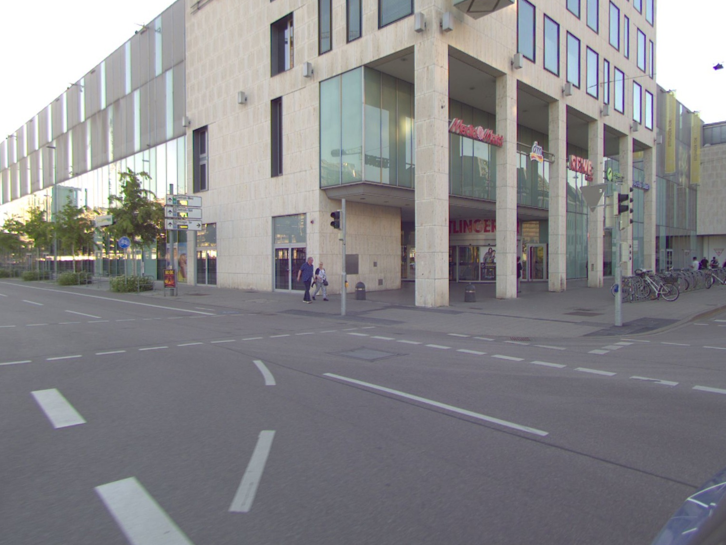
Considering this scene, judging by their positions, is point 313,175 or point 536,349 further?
point 313,175

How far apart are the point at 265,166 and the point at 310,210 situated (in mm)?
3957

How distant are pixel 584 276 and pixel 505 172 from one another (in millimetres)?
17504

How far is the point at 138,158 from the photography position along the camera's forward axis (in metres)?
33.0

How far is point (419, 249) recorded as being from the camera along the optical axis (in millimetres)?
17360

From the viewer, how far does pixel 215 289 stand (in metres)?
23.9

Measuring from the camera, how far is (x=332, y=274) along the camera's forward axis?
21.2m

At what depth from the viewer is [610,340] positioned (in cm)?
1021

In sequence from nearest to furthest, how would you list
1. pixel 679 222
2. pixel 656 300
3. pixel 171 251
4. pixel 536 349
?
pixel 536 349 < pixel 656 300 < pixel 171 251 < pixel 679 222

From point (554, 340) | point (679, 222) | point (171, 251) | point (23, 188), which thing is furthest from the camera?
point (679, 222)

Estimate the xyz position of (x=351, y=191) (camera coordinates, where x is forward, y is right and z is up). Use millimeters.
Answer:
(20079, -518, 3285)

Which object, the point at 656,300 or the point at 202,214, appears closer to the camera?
the point at 656,300

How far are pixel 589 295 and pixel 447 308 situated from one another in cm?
892

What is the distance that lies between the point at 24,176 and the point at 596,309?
62148 millimetres

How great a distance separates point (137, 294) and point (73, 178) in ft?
87.5

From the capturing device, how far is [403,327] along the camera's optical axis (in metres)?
11.7

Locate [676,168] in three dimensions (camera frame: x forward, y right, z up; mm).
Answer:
(48366, 29994, 9651)

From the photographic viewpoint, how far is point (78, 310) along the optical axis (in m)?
14.6

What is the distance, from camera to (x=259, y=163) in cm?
2331

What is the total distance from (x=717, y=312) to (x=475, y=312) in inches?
302

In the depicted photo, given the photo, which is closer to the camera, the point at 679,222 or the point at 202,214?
the point at 202,214

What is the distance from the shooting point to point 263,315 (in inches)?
569

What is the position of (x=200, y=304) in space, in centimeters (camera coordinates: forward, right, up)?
(1799, -629, -120)
